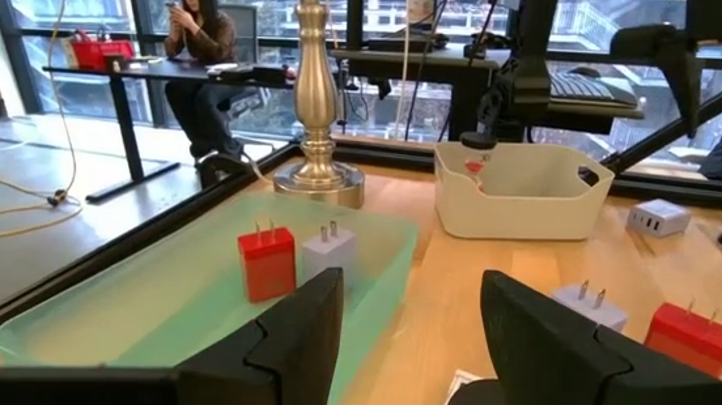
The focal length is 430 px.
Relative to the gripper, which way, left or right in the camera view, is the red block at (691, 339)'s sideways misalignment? Right.
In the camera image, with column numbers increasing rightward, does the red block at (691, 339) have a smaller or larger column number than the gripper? Larger.
